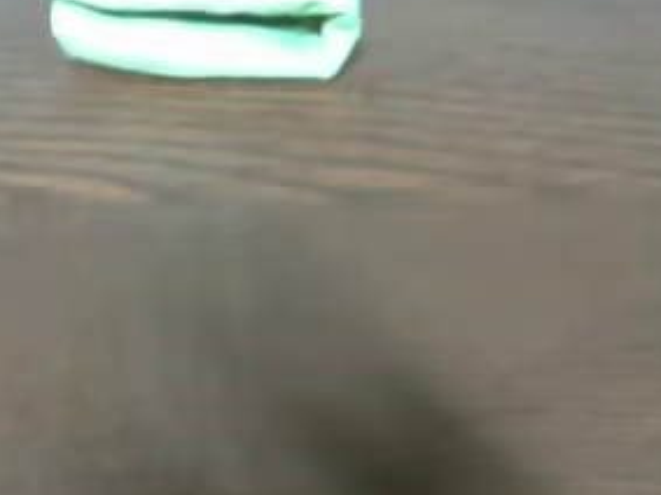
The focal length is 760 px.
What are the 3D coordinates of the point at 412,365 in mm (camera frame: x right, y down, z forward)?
(29, 42, 269)

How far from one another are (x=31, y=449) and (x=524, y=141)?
0.241 metres

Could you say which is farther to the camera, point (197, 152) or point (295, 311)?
point (197, 152)

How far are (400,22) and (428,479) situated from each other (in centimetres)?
24.4

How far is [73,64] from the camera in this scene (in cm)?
36.0

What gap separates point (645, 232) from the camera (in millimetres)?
317

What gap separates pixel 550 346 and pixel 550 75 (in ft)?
0.512

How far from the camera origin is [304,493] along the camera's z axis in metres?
0.235

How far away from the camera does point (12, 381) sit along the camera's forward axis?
0.252 metres

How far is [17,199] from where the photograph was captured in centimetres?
30.3

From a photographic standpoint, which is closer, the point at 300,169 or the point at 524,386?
the point at 524,386

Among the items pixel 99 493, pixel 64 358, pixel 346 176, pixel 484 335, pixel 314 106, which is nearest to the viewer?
pixel 99 493

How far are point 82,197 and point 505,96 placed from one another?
198 mm

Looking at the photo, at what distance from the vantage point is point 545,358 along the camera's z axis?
27.5cm

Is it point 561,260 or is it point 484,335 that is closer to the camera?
point 484,335

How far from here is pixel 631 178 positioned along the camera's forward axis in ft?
1.105

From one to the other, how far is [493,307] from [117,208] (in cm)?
15.3

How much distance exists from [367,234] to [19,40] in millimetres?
202

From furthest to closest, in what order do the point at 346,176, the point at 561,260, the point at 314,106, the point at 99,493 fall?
the point at 314,106 → the point at 346,176 → the point at 561,260 → the point at 99,493

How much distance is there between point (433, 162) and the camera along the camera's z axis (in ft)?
1.098

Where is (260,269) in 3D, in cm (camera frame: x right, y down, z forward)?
(-2.7, 0.9, 29.0)

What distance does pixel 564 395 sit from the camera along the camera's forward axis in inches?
10.47

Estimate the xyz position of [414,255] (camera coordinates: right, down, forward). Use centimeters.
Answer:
(3.3, 0.4, 30.1)
